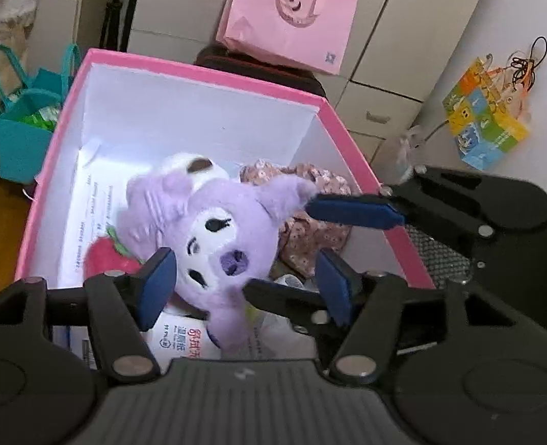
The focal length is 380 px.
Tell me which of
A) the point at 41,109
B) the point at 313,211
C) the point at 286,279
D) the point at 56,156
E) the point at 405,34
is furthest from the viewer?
the point at 405,34

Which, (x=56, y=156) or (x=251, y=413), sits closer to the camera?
(x=251, y=413)

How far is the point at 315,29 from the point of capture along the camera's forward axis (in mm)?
848

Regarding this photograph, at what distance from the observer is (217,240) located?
0.655ft

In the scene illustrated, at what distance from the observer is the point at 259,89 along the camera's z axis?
0.29 m

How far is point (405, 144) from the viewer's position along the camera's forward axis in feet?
4.20

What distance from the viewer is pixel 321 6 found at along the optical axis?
0.83 m

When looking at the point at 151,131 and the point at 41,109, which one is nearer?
the point at 151,131

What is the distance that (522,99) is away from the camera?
83.7 centimetres

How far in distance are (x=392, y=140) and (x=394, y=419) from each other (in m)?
1.37

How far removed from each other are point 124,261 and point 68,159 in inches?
3.01

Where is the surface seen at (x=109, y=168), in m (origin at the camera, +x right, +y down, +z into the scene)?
(-0.141, -0.044, 0.306)

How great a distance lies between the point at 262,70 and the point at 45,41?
0.69 metres

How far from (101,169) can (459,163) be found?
1100 millimetres

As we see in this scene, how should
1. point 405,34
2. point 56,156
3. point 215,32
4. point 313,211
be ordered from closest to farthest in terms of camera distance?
point 56,156, point 313,211, point 215,32, point 405,34

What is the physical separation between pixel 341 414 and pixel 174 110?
280mm

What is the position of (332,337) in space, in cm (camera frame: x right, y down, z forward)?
(2.3, 4.4, 14.1)

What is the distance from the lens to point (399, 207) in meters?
0.19

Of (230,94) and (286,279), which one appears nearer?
(286,279)

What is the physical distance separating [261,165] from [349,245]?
91 millimetres

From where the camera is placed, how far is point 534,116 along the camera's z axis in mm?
820

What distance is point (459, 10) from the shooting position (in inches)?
39.22

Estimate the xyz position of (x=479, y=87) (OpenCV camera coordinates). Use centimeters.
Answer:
(58.9, -35.4, 90.6)
